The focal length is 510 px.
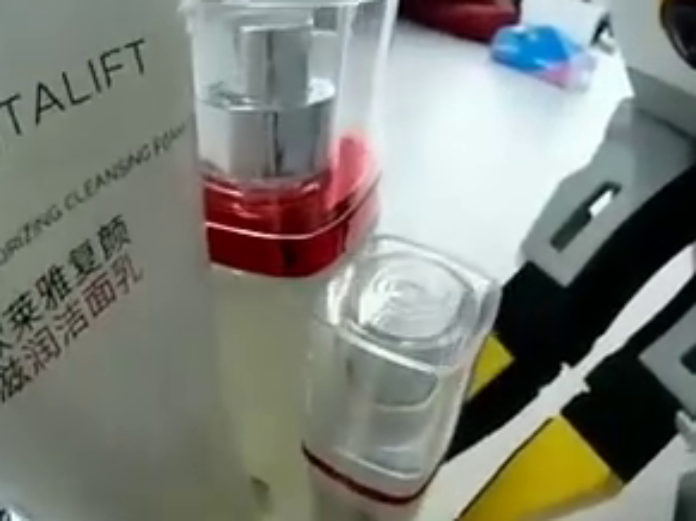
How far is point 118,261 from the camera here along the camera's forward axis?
0.055 m

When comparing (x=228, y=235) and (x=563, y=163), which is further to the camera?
(x=563, y=163)

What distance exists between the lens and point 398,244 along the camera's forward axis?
92mm

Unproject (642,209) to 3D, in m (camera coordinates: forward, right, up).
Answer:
(0.120, 0.078, 0.017)

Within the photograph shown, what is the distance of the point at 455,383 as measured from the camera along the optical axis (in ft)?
0.268

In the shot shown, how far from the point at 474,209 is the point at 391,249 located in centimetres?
26.5

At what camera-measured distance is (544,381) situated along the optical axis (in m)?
0.136

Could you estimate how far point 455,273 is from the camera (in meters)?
0.086

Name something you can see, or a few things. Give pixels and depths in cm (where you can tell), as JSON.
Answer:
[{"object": "small clear-capped bottle", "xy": [386, 369]}, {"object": "tall pump bottle", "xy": [281, 168], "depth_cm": 8.5}, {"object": "big white REVITALIFT tube", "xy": [5, 218], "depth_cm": 4.0}]

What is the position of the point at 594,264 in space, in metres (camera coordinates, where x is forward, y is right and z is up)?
(0.124, 0.065, 0.001)

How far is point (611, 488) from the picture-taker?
0.308 ft

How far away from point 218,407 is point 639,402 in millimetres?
91

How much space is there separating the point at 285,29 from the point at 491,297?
0.183ft

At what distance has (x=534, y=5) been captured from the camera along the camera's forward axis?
2.162 feet

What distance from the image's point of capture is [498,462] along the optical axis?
188 millimetres

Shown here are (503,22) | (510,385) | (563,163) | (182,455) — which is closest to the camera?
(182,455)

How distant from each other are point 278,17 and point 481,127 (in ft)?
1.411

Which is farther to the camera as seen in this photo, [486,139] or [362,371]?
[486,139]
